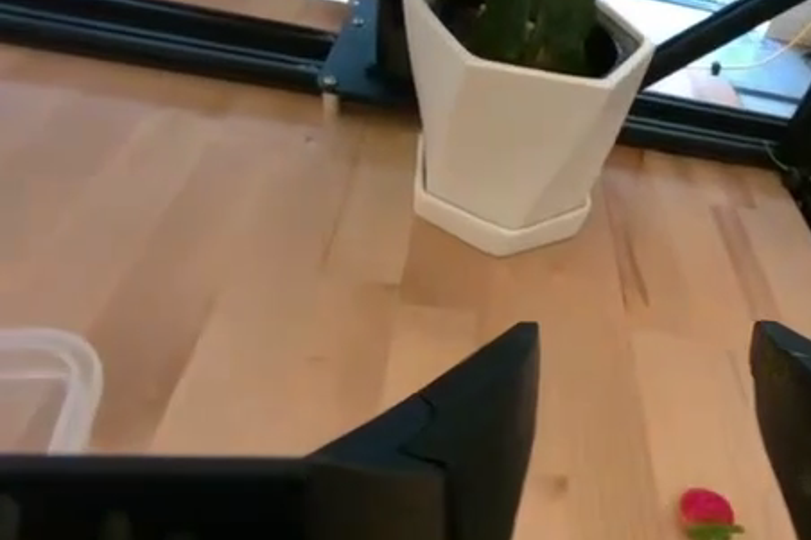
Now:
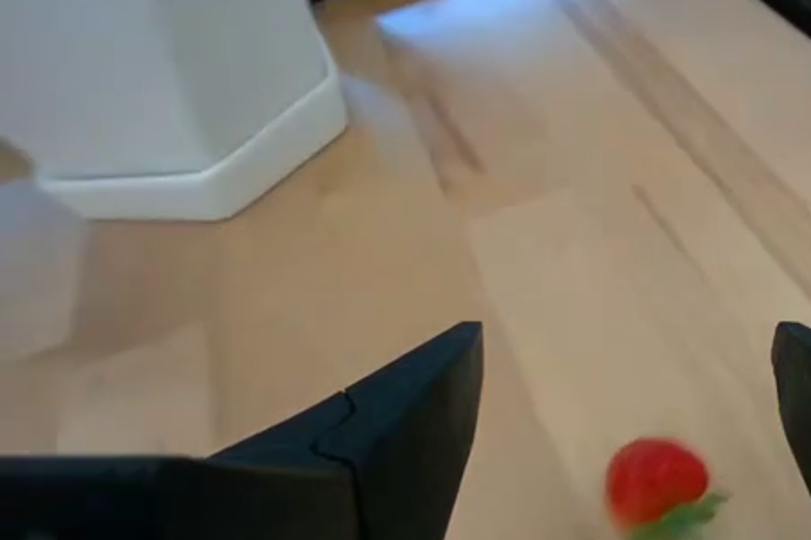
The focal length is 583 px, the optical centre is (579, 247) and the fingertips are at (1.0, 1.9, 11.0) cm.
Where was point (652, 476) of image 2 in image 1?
[706, 508]
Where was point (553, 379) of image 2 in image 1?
[661, 443]
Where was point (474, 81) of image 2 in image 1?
[654, 244]
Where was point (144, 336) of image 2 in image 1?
[443, 303]
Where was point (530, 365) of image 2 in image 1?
[651, 431]
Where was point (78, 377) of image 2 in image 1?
[405, 309]
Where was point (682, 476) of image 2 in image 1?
[720, 513]
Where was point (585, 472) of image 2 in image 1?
[668, 500]
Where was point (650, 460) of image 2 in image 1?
[700, 498]
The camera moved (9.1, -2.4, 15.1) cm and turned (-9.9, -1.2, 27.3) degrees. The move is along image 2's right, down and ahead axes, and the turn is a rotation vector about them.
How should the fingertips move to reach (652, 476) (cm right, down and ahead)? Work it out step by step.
Match in image 1: (706, 508)
Lens distortion: small
Without the rotation = (706, 508) rotated by (9.9, 1.2, -27.3) degrees = (790, 315)
Disparity in y = 315 - 476 = -161 px
Pixels from centre = 315 - 247 = 68 px
Depth = (focal length * move down - pixels from centre * move ahead) / disparity = (583 * (-2.4) - 68 * 15.1) / (-161) = (-1399.2 - 1026.8) / (-161) = -2426 / (-161) = 15.1 cm
Right of the camera = (x - centre x) * depth / focal length = (652 - 579) * 15.1 / 583 = 1.9 cm
Down from the camera = (y - centre y) * depth / focal length = (476 - 247) * 15.1 / 583 = 5.9 cm
From the fingertips = (right, down, depth) - fingertips = (1.9, 5.9, 15.1) - (1.0, 1.9, 11.0) = (0.9, 4.0, 4.1) cm
Between the fingers? no
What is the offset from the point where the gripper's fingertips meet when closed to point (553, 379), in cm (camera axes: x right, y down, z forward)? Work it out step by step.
Match in image 1: (661, 443)
Lens distortion: small
Without the rotation = (661, 443) rotated by (9.9, 1.2, -27.3) degrees = (725, 281)
Disparity in x = 725 - 553 = 172 px
Pixels from centre = 725 - 579 = 146 px
Depth = (focal length * move right - pixels from centre * move ahead) / disparity = (583 * 9.1 - 146 * 15.1) / 172 = (5305.3 - 2204.6) / 172 = 3100.7 / 172 = 18.0 cm
Right of the camera = (x - centre x) * depth / focal length = (553 - 579) * 18.0 / 583 = -0.8 cm
Down from the camera = (y - centre y) * depth / focal length = (379 - 247) * 18.0 / 583 = 4.1 cm
From the fingertips = (right, down, depth) - fingertips = (-0.8, 4.1, 18.0) - (1.0, 1.9, 11.0) = (-1.8, 2.2, 7.0) cm
Between the fingers? no
